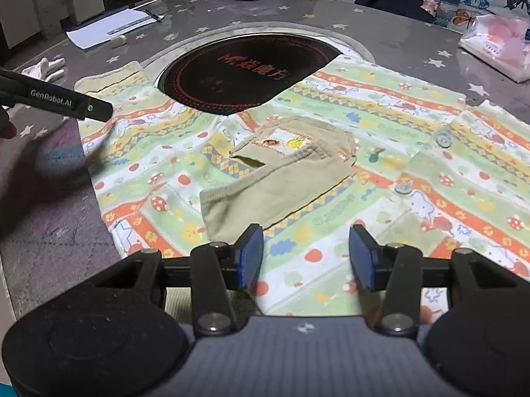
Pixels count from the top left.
The real-world length of the cloth located at [281, 188] comes to approximately 9.9 cm.
